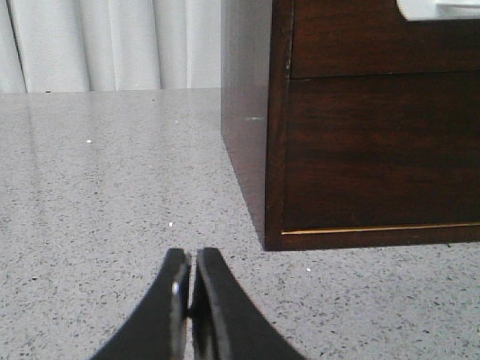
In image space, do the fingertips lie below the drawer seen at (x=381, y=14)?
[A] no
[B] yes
B
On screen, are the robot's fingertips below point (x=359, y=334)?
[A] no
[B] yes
A
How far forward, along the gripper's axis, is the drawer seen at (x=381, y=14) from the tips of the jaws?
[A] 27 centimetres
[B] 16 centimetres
B
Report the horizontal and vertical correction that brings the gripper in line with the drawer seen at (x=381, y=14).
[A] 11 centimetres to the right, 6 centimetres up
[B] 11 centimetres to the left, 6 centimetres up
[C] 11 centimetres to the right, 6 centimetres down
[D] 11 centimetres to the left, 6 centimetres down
A
